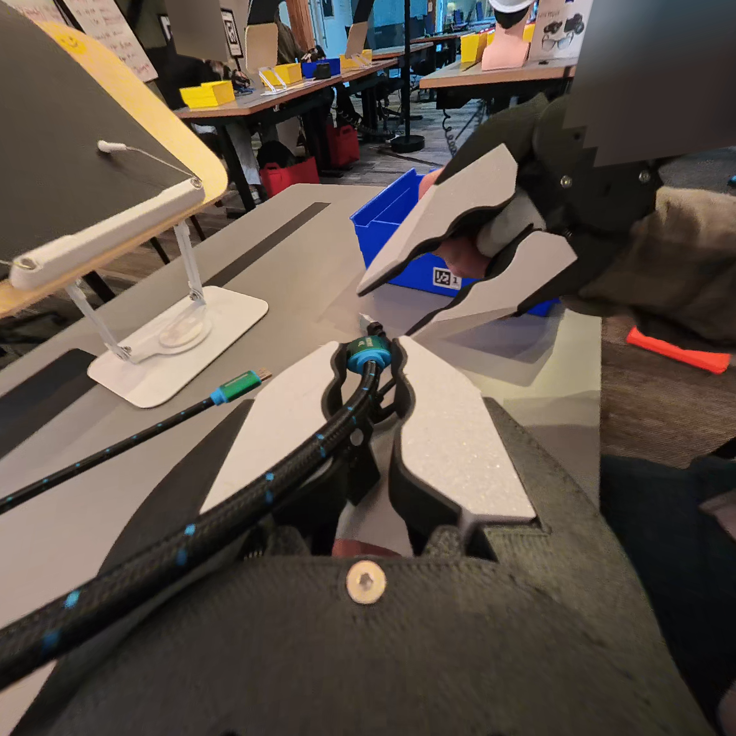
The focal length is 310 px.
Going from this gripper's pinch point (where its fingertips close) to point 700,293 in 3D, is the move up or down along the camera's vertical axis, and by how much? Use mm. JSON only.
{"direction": "up", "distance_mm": 43}

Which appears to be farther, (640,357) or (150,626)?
(640,357)

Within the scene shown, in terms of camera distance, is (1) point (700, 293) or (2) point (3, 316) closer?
(1) point (700, 293)

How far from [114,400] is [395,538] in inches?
15.06

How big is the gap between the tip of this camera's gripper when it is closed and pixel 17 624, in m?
0.120

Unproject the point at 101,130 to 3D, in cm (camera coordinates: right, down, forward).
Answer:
(-29.2, -25.9, 33.8)

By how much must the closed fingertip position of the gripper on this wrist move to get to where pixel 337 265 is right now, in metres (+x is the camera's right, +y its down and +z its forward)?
(-0.055, -0.173, 0.409)

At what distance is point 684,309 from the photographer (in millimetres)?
236

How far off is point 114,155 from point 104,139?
0.019 m

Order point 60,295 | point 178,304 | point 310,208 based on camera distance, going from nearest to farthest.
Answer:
point 178,304
point 310,208
point 60,295

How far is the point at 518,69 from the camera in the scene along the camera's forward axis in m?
1.319

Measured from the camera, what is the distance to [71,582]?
254 millimetres

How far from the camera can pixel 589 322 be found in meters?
0.384

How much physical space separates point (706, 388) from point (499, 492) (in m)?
1.523

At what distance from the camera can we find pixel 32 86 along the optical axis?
1.033 feet

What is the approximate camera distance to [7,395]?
1.369ft

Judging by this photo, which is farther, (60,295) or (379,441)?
(60,295)

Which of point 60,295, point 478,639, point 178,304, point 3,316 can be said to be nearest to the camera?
point 478,639

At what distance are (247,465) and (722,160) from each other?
3.929 meters

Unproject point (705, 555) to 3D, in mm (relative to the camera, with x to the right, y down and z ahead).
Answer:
(261, 145, 238)

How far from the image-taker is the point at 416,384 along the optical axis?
9.8cm

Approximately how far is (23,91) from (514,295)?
1.662ft

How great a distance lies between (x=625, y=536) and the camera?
26.4 centimetres

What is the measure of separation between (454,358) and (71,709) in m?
0.365

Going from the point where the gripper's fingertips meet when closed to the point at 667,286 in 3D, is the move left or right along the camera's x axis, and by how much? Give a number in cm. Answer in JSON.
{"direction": "right", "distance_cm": 21.8}

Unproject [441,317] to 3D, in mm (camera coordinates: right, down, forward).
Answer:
(36, -25, 152)

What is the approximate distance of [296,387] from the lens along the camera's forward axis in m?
0.098
